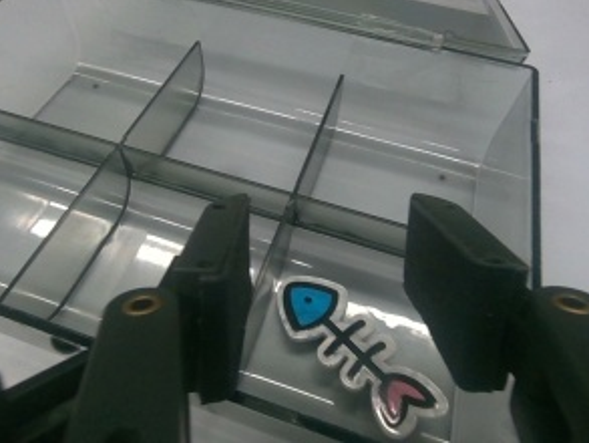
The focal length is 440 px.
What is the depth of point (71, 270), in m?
0.133
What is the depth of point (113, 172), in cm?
13.9
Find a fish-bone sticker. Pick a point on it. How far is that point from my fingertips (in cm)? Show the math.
Where the fingertips would meet: pixel (315, 226), depth ≈ 11.2 cm
Fish-bone sticker: pixel (407, 397), depth ≈ 11.4 cm
Forward = object depth - fingertip depth = 11.4 - 11.2 = 0.2 cm
Right of the fingertips ≈ 2.4 cm
Down from the fingertips ≈ 4.5 cm
Distance = √(forward² + right² + down²) = √(0.2² + 2.4² + 4.5²) = 5.1 cm
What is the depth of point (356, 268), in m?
0.140
